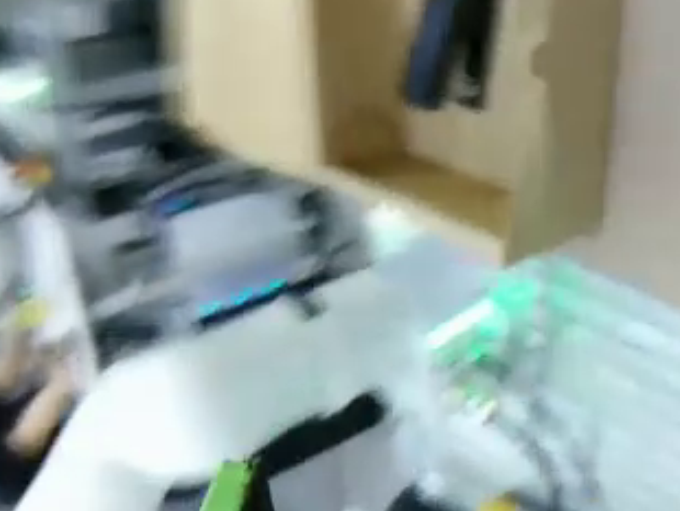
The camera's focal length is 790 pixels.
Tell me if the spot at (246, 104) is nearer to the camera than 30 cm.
no
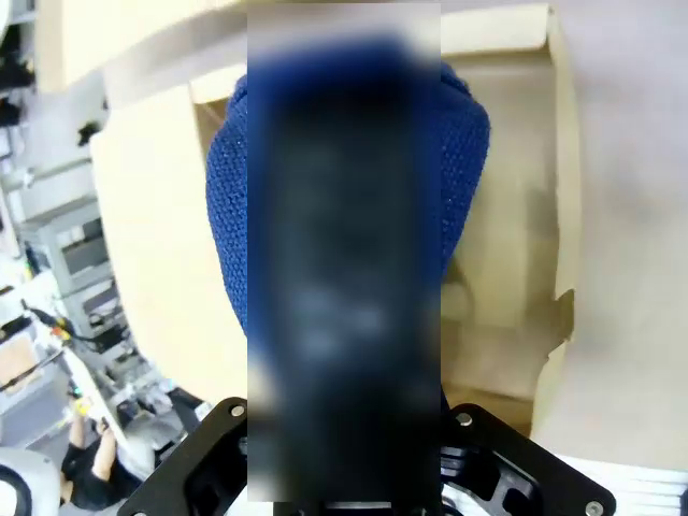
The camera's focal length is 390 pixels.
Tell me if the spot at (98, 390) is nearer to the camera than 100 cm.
no
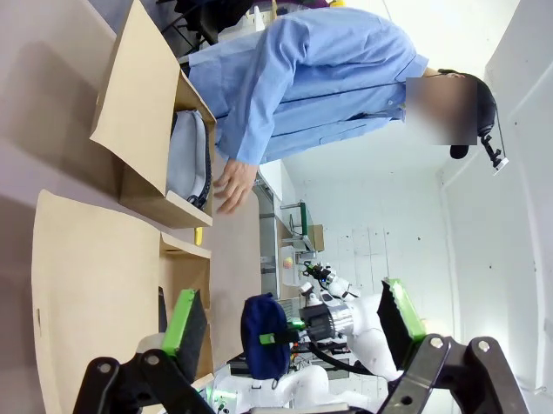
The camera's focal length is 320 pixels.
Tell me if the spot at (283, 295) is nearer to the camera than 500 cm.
yes
